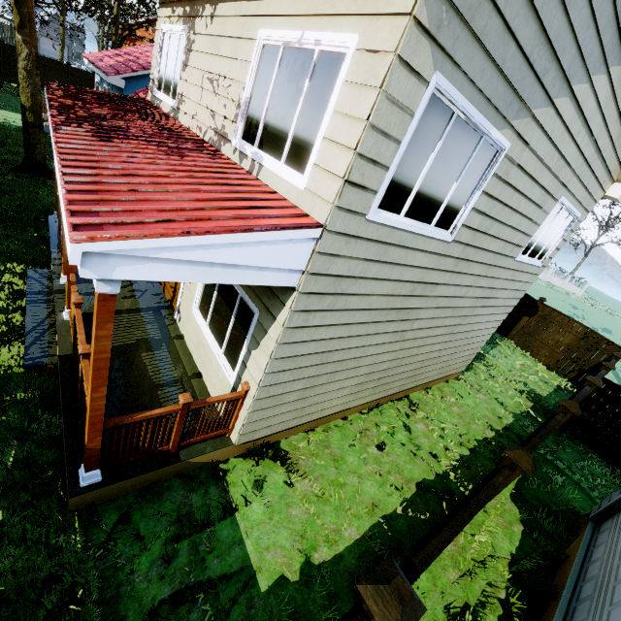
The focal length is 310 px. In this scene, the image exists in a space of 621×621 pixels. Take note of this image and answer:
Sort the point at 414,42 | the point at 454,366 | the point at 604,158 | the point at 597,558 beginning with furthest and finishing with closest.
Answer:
the point at 454,366 > the point at 604,158 > the point at 597,558 > the point at 414,42

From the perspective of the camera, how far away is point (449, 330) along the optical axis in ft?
23.0

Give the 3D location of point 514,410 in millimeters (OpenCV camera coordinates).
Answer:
(6362, 3128, 9672)

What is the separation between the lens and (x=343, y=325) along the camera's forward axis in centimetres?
442

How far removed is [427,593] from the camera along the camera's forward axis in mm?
4309

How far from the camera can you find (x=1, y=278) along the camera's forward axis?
20.1 ft

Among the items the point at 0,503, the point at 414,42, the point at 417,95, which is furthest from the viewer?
the point at 0,503

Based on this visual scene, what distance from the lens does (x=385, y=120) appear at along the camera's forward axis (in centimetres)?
279

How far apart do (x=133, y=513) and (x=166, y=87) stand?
826 centimetres

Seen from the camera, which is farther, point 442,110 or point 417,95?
point 442,110

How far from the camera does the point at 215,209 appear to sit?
2902mm

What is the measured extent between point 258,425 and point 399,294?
9.64 feet

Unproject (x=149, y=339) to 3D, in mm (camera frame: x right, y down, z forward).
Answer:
(-3040, 542, 5879)

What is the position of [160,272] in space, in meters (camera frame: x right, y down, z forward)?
(-1.21, -0.31, 2.50)

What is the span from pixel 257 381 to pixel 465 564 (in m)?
4.42

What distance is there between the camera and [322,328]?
4176mm

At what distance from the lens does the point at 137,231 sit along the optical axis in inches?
87.7

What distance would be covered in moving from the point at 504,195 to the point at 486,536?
5.67 meters

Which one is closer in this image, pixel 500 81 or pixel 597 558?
pixel 500 81

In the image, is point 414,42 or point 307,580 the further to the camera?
point 307,580

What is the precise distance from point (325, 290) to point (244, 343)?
5.17 ft

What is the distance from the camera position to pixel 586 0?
3.30m

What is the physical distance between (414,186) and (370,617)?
385 centimetres
